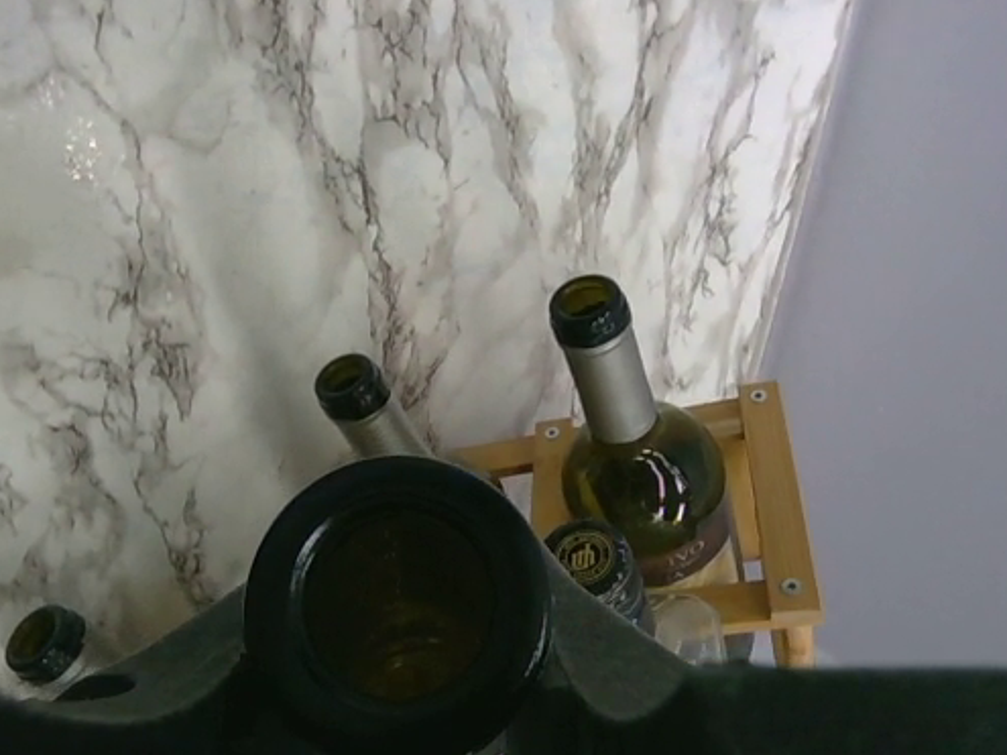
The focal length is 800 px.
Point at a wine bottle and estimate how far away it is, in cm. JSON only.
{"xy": [595, 552], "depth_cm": 23.9}
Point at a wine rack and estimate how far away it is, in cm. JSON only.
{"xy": [780, 603], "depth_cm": 33.6}
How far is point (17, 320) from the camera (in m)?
0.32
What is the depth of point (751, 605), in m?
0.35
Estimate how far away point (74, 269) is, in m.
0.32
